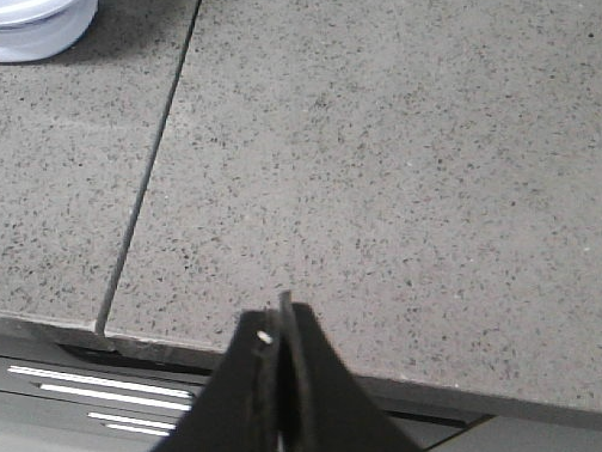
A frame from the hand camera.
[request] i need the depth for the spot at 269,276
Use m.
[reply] It's roughly 0.280 metres from the lens.
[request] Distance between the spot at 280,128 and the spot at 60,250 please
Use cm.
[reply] About 12.9 centimetres, straight-line.
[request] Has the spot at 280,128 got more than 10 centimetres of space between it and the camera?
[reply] Yes.
